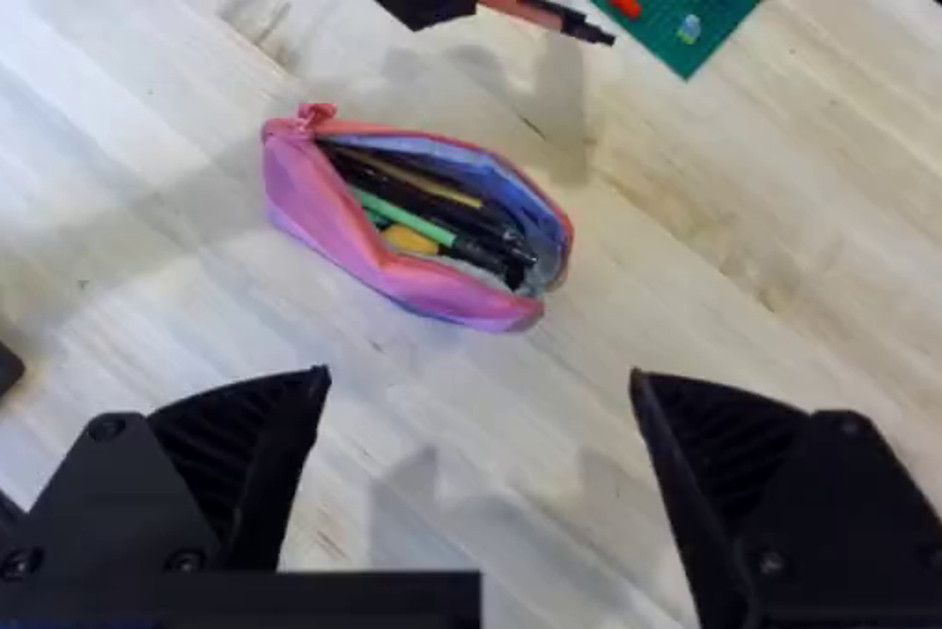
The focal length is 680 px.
Q1. What's the actual width across the pink bag at [458, 294] in inches? Digits only.
A1. 4.2

Q2. How long is the pink bag at [458, 294] please in inches? Digits only.
A2. 8.5

Q3. Estimate the distance from the camera to the pink bag at [458, 294]. I need it in inches. Digits only.
A3. 16.7

